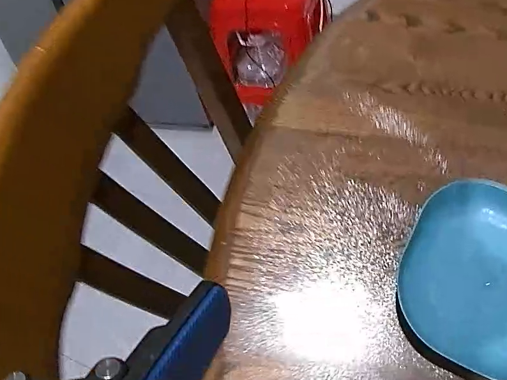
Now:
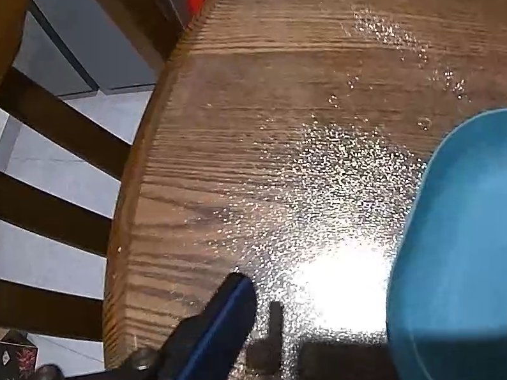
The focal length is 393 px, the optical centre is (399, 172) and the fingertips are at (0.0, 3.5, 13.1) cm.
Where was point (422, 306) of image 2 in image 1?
[414, 296]
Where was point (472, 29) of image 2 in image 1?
[457, 126]
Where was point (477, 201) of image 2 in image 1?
[448, 235]
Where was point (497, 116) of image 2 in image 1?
[463, 185]
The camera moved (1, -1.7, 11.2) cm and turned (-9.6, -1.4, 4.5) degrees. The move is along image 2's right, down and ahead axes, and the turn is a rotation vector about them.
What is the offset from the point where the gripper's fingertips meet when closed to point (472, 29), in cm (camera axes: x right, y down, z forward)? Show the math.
Same point in image 1: (457, 126)
Lens distortion: too large to triangulate
Depth by eye ~ 20.2 cm
Right of the camera ~ 4.0 cm
Down from the camera ~ -7.8 cm
Offset = (right, down, depth) - fingertips = (4.0, -7.8, 20.2) - (0.0, 3.5, 13.1) = (4.0, -11.3, 7.1) cm
Would the fingertips close on that exact spot? no
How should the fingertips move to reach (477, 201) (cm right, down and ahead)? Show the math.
Same point in image 1: (448, 235)
Lens distortion: small
Corrected for the turn = (448, 235) rotated by (9.6, 1.4, -4.5) degrees = (459, 164)
Shift in y = 164 - 201 = -37 px
Pixels from centre = 164 - 172 = -8 px
Depth = (focal length * move down - pixels from centre * move ahead) / shift = (393 * (-1.7) - (-8) * 11.2) / (-37) = (-668.1 - (-89.6)) / (-37) = -578.5 / (-37) = 15.6 cm
Right of the camera = (x - centre x) * depth / focal length = (477 - 399) * 15.6 / 393 = 3.1 cm
Down from the camera = (y - centre y) * depth / focal length = (201 - 172) * 15.6 / 393 = 1.2 cm
Offset = (right, down, depth) - fingertips = (3.1, 1.2, 15.6) - (0.0, 3.5, 13.1) = (3.1, -2.3, 2.5) cm
Would the fingertips close on that exact spot? no
